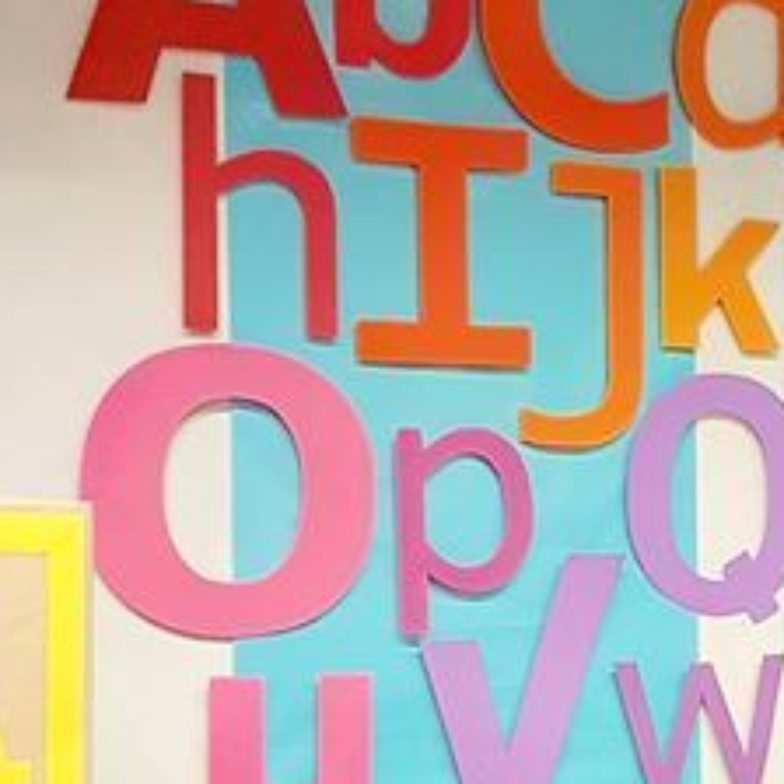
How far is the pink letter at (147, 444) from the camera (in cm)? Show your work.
Edge pixels: (228, 342), (228, 642)
Actual size: about 30.5 cm
Size in pixels = 642 - 342 = 300 px
Focal length: about 2220 px
Distance from the camera = focal length * actual size / size in pixels = 2220 * 30.5 / 300 = 225.7 cm
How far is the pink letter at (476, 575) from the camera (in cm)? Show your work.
Edge pixels: (414, 430), (418, 640)
Actual size: about 22.2 cm
Size in pixels = sqrt((418 - 414)^2 + (640 - 430)^2) = 210 px
Distance from the camera = focal length * actual size / size in pixels = 2220 * 22.2 / 210 = 234.7 cm
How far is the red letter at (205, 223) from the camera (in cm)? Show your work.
Edge pixels: (210, 74), (214, 336)
Actual size: about 26.9 cm
Size in pixels = sqrt((214 - 210)^2 + (336 - 74)^2) = 262 px
Distance from the camera = focal length * actual size / size in pixels = 2220 * 26.9 / 262 = 227.9 cm
